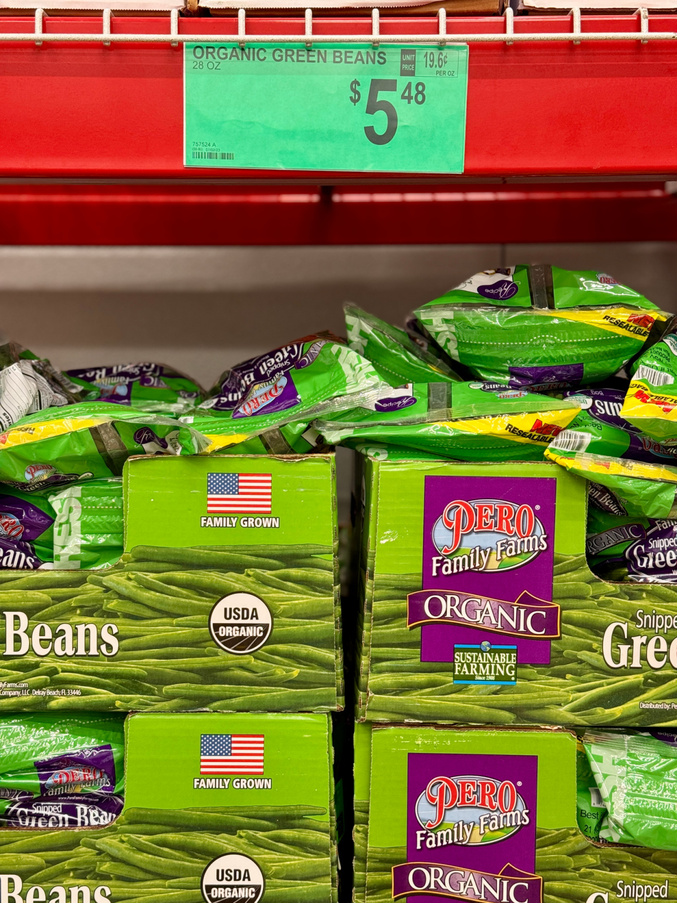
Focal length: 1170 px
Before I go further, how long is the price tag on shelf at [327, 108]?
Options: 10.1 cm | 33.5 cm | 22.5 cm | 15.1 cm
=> 22.5 cm
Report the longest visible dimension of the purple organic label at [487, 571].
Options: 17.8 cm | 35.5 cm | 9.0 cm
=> 17.8 cm
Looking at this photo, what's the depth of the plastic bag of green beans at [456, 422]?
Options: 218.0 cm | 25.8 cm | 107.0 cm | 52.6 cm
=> 107.0 cm
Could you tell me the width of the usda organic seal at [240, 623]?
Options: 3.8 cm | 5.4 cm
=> 5.4 cm
